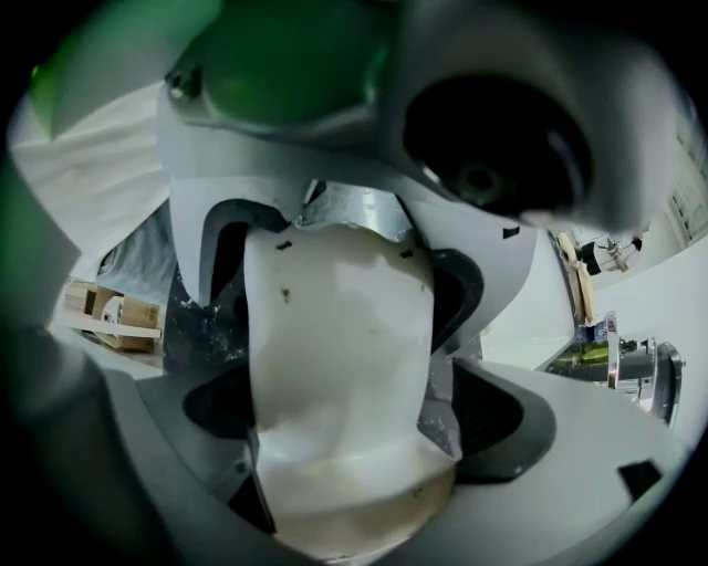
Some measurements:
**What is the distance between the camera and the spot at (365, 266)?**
It's roughly 6.4 centimetres from the lens.

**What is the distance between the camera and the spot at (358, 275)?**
It's roughly 6.3 centimetres from the lens.

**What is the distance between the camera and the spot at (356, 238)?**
It's roughly 6.5 centimetres from the lens.

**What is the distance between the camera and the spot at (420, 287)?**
It's roughly 7.0 centimetres from the lens.

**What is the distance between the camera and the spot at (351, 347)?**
It's roughly 6.0 centimetres from the lens.

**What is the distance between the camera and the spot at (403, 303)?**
It's roughly 6.8 centimetres from the lens.

